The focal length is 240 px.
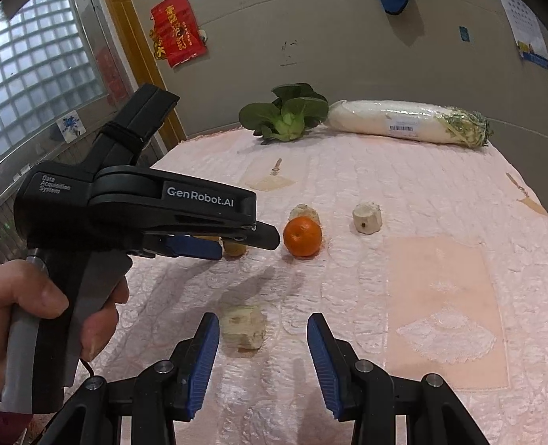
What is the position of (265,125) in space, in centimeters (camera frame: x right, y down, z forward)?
(-1.5, -19.5, 46.3)

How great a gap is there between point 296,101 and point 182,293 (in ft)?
1.231

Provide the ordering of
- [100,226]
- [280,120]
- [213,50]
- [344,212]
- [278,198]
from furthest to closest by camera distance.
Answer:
[213,50] > [280,120] > [278,198] > [344,212] > [100,226]

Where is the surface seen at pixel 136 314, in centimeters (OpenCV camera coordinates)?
(-13.8, 8.8, 20.4)

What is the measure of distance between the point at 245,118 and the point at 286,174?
0.569 feet

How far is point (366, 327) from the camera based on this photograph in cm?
14.8

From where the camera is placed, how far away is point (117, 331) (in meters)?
0.191

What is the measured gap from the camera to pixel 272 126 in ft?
1.509

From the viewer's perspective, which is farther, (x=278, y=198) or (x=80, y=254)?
(x=278, y=198)

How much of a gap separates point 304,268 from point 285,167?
21.2 centimetres

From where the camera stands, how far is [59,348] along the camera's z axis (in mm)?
75

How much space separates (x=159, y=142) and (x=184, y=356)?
89.6 centimetres

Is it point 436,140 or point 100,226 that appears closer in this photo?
point 100,226

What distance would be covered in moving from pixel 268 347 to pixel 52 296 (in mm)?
140

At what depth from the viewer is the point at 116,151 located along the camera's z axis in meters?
0.102

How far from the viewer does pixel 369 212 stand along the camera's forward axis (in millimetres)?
217

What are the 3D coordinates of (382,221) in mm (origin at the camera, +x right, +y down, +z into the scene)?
(109, -3, 229)

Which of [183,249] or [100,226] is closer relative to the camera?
[100,226]

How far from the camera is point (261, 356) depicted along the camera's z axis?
14.8cm

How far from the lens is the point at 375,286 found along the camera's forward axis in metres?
0.173

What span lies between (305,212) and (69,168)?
0.193 m

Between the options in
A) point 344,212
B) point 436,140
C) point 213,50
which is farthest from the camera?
point 213,50

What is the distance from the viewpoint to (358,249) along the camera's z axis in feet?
0.682
